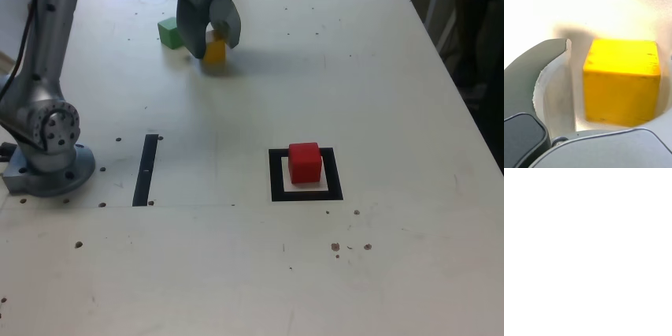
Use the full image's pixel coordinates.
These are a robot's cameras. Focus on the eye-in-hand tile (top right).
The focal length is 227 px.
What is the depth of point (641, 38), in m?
0.148
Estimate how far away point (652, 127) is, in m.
0.061
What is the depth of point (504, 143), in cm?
6.6
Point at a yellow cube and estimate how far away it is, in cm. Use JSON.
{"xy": [620, 88], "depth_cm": 11.6}
